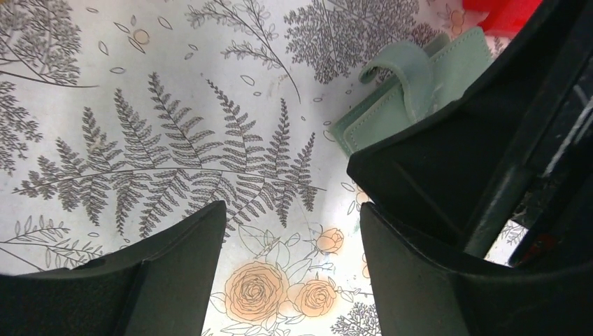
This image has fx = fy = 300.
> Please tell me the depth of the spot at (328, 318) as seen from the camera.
0.204 meters
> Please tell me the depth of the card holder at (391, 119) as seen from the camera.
0.176 meters
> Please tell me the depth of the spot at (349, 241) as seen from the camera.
0.202 meters
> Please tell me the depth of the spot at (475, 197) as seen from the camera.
0.099 meters
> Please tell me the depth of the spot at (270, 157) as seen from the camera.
0.181 meters
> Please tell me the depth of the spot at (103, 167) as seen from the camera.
0.158 meters
